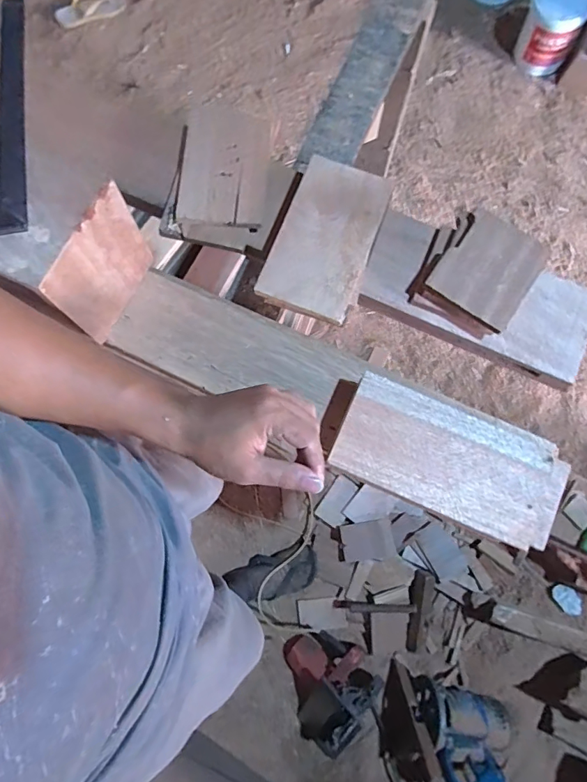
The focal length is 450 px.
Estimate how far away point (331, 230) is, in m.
0.55
